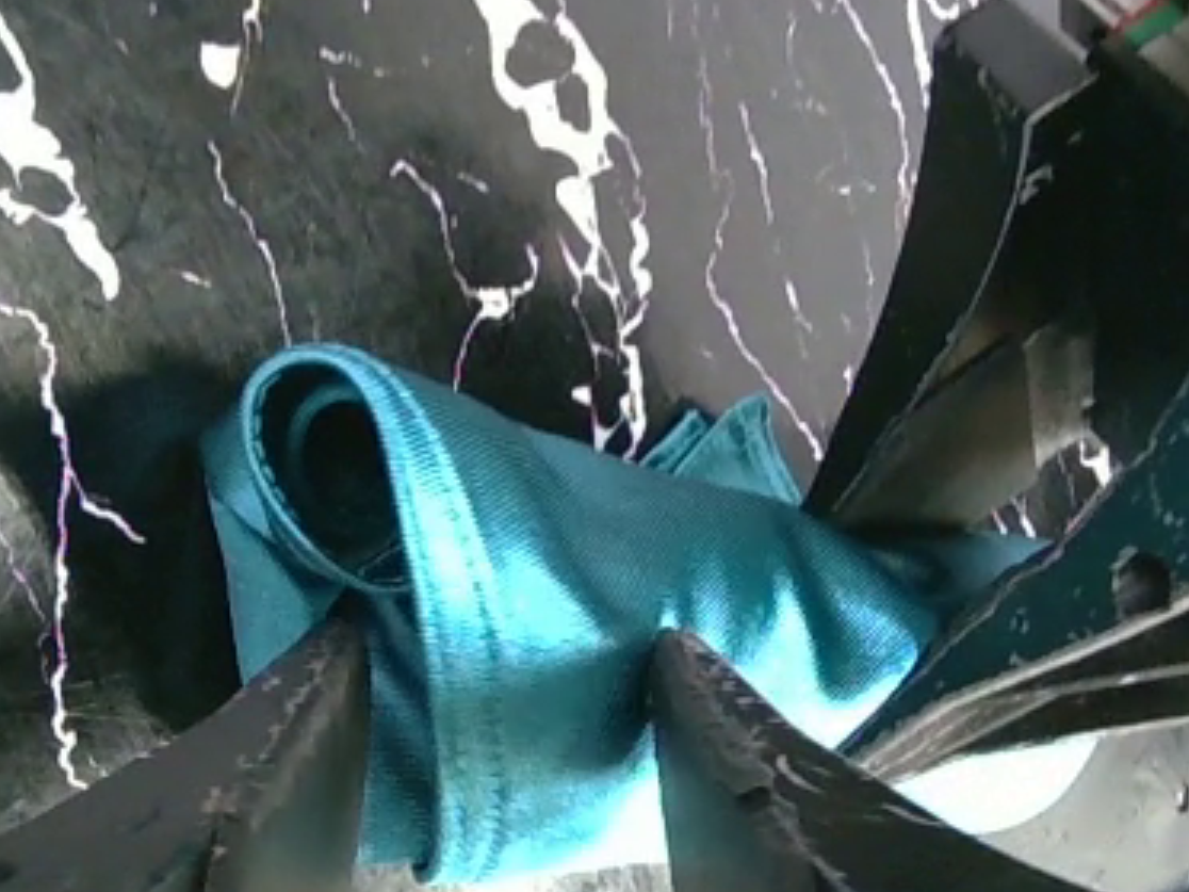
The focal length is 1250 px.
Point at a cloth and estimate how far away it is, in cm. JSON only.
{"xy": [519, 564], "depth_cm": 14.1}
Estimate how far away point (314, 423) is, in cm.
15.2
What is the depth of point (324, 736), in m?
0.111
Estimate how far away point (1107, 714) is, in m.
0.203
